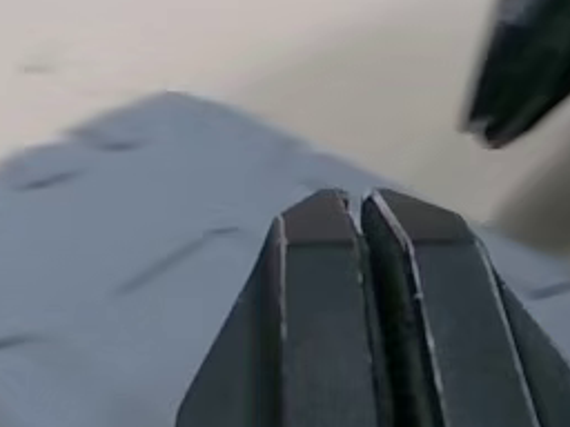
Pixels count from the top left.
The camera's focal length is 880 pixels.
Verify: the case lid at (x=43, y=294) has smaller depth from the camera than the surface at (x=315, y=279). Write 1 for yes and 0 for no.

0

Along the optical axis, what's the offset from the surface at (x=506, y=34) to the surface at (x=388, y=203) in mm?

-165

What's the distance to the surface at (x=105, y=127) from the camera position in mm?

233

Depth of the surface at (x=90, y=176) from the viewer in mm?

209

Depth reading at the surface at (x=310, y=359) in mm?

64

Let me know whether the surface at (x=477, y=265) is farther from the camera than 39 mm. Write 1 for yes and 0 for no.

1

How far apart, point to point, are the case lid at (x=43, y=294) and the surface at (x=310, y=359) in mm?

117

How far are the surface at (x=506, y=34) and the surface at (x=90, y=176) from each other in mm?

125

